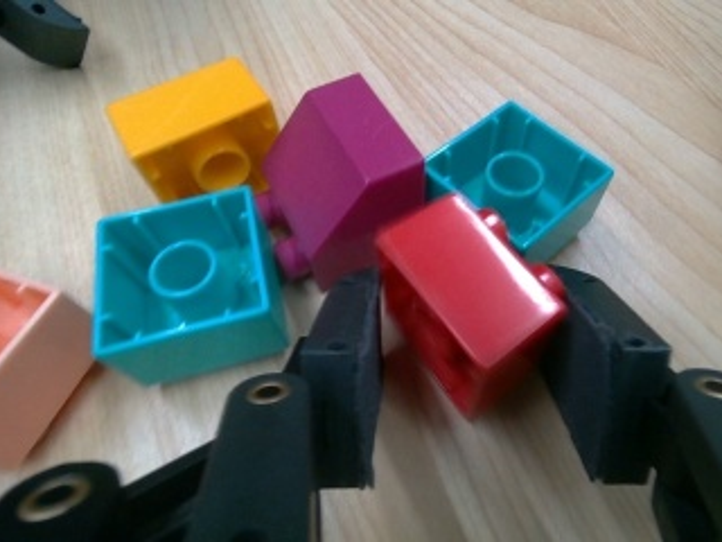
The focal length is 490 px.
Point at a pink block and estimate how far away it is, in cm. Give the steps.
Location: (3, 337)
Edge pixels: (19, 281), (19, 464)
Apparent size = 464 - 281 = 183 px
Actual size: about 3.6 cm
Distance from the camera = focal length * actual size / apparent size = 490 * 3.6 / 183 = 9.6 cm
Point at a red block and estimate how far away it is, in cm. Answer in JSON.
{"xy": [472, 301], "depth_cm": 7.5}
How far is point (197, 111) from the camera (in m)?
0.11
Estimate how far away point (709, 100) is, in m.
0.15
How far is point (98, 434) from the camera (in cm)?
10.1
